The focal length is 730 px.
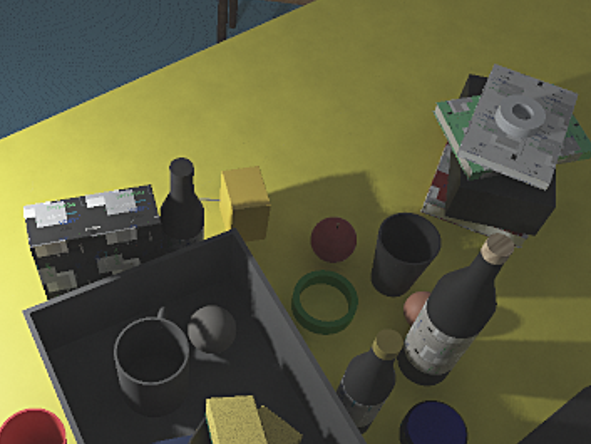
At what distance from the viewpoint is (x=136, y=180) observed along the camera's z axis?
1.175 metres

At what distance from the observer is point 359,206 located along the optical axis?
1.198 m

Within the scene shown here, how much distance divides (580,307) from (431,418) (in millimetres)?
331

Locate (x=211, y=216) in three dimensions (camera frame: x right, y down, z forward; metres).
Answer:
(-0.132, -0.008, 1.151)

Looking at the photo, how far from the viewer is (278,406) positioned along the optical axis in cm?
98.0

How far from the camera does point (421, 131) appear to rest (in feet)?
4.295

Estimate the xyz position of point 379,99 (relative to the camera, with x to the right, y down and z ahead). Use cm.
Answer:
(14.6, -21.5, 134.2)

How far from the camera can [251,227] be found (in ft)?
3.612

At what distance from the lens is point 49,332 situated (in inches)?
37.20

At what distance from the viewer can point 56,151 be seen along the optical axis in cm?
118.8

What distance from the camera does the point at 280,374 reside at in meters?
1.007

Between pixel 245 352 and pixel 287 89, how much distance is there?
522mm
